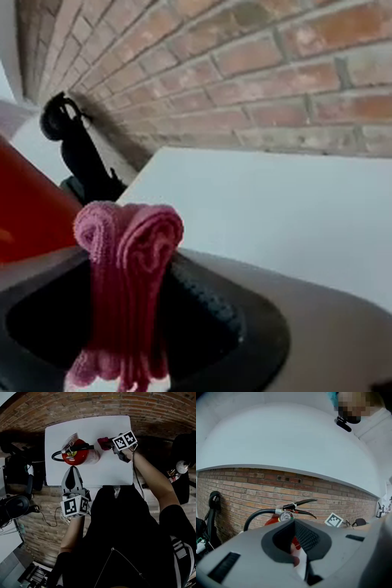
1. please estimate depth for the cloth @ (125, 281)
[centimeters] Tell me briefly.
That's 8.9 cm.
2. please estimate depth for the surface at (297, 94)
[centimeters] Tell me briefly.
That's 32.5 cm.
3. please estimate depth for the surface at (317, 39)
[centimeters] Tell me briefly.
That's 23.6 cm.
4. please estimate depth for the surface at (294, 106)
[centimeters] Tell me briefly.
That's 34.8 cm.
5. please estimate depth for the surface at (314, 216)
[centimeters] Tell me briefly.
That's 35.9 cm.
